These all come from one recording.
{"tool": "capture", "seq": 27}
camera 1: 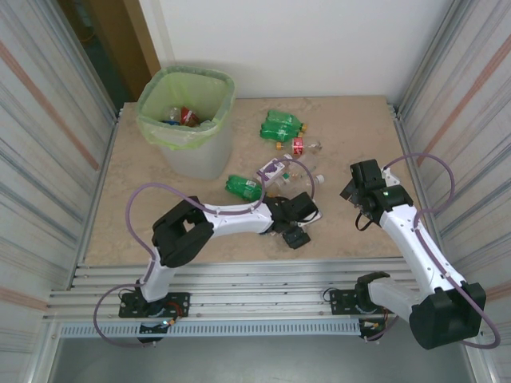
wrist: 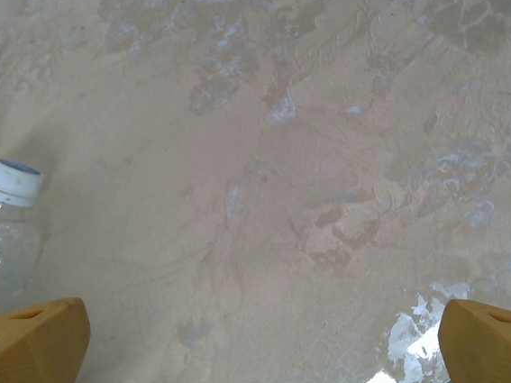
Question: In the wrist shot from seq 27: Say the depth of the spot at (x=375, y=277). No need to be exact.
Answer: That's 22 cm.

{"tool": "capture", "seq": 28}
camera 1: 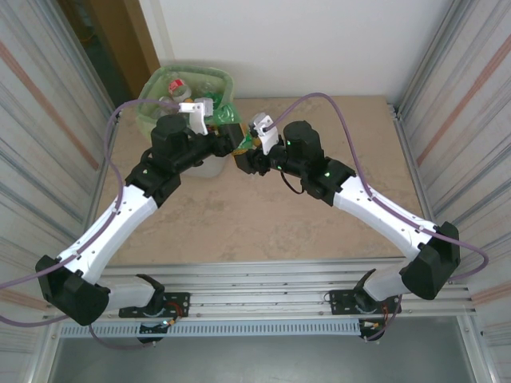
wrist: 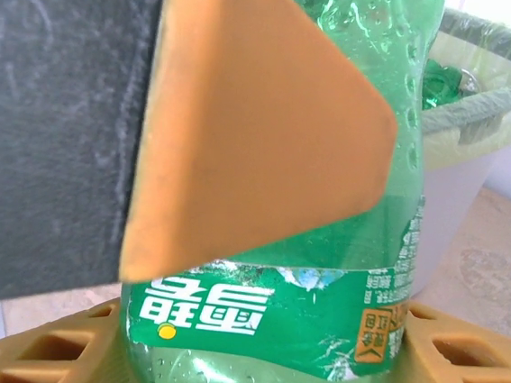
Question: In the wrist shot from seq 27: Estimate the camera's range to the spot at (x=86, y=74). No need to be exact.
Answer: Depth: 26 cm.

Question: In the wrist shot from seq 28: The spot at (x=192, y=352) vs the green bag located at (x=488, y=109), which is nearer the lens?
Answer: The spot at (x=192, y=352) is closer.

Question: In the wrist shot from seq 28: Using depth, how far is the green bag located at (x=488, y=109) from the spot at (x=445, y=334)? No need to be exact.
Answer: Around 19 cm, point to point.

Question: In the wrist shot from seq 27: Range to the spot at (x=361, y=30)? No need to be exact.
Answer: Approximately 24 cm.

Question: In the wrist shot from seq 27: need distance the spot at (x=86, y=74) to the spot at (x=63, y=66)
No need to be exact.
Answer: I'd say 2 cm.

